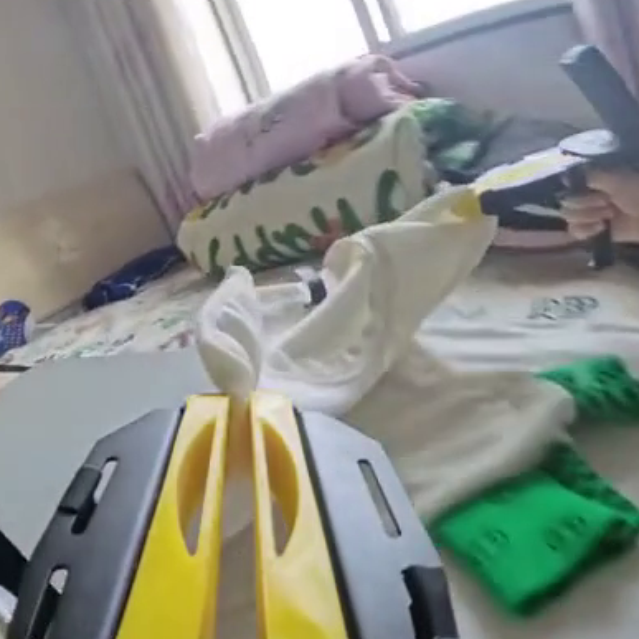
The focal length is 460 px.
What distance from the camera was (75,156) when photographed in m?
2.449

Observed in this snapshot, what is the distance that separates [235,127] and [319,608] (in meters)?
1.734

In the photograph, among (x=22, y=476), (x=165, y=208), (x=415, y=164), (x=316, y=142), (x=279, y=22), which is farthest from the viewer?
(x=165, y=208)

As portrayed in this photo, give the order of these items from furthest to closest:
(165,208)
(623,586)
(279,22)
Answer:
(165,208) → (279,22) → (623,586)

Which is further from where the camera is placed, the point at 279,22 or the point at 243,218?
the point at 279,22

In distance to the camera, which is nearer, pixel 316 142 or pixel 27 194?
pixel 316 142

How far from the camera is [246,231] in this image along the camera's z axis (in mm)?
1511

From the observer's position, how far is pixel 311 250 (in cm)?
142.6

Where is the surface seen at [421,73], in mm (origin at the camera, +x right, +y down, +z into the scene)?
(398, -906, 1595)

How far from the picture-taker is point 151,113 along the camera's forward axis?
2.239 meters

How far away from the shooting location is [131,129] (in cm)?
240.6

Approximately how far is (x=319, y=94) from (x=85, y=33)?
206.6cm

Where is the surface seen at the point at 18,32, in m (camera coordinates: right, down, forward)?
(-1.729, -1.862, 2.178)

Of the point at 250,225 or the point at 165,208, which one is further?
the point at 165,208

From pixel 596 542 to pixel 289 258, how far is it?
4.385 feet

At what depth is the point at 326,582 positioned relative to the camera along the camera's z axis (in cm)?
6.9

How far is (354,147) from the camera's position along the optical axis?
1258 mm

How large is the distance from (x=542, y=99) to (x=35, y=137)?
2529mm

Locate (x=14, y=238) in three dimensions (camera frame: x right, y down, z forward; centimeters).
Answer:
(-160.3, -48.5, 211.4)

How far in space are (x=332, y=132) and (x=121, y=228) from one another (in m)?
1.755

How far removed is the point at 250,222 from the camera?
1.494m

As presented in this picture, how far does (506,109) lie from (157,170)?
6.067 feet

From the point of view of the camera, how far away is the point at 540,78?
1.381 m
